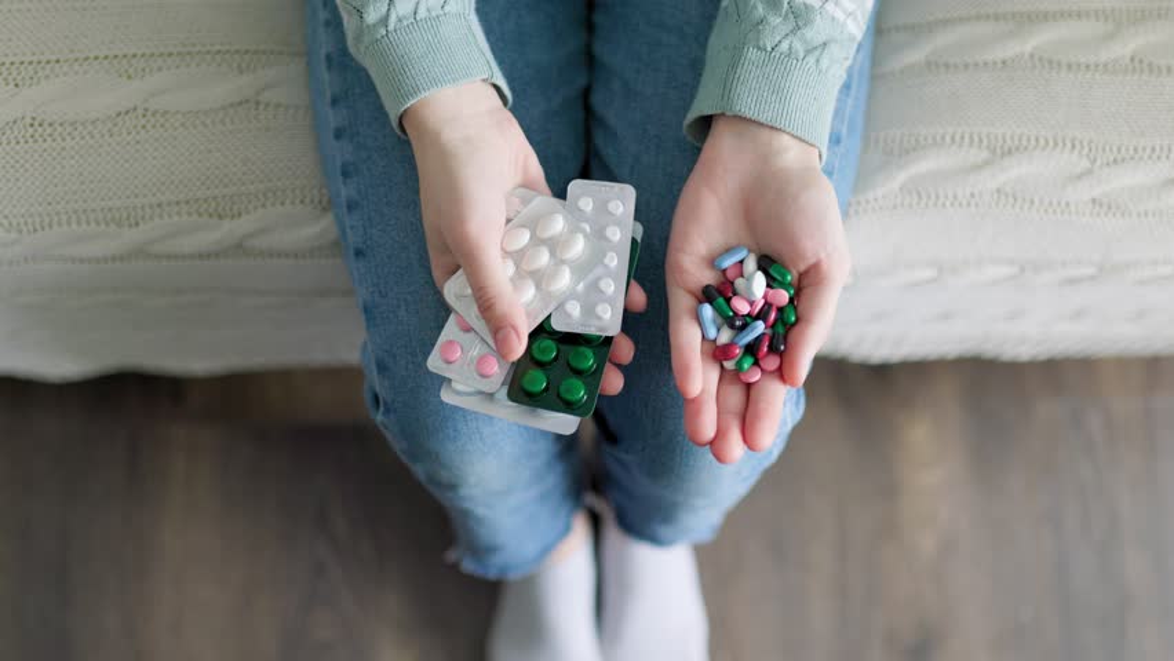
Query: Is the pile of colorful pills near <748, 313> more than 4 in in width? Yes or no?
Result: no
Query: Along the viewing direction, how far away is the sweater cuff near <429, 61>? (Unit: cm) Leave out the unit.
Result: 63.6
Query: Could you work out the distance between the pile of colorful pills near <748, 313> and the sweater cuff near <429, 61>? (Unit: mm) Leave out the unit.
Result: 207
